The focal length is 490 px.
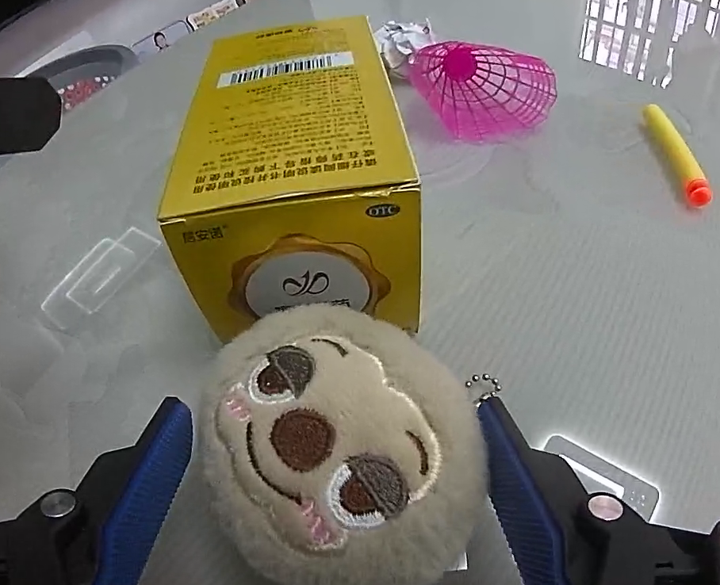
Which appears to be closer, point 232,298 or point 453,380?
point 453,380

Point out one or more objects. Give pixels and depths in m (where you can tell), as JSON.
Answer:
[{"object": "plush", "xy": [346, 457], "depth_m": 0.093}, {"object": "wad", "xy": [405, 40], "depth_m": 0.243}, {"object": "net", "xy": [488, 85]}, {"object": "dart", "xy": [674, 152], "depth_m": 0.197}, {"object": "box", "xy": [296, 167], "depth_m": 0.116}]

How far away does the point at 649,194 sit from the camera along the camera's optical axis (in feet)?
0.639

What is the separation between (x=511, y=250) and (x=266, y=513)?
0.134 meters

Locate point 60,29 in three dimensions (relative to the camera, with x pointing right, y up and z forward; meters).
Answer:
(-0.683, 0.615, 0.851)

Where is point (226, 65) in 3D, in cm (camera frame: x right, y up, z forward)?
(-4.8, 8.3, 15.9)

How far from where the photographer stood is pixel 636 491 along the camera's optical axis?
12.2 centimetres

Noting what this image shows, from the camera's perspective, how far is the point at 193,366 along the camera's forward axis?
0.162 meters

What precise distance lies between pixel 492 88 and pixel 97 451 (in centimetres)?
25.2

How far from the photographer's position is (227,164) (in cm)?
12.1

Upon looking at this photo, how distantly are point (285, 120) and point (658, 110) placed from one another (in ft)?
0.680

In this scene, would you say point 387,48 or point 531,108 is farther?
point 387,48

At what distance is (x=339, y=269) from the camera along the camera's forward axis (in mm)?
130

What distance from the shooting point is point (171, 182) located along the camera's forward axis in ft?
0.390

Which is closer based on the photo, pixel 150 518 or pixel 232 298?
pixel 150 518

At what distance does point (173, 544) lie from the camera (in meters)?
0.125

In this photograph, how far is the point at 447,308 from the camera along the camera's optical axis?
16.8 centimetres

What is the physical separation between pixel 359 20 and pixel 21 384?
20.1 cm
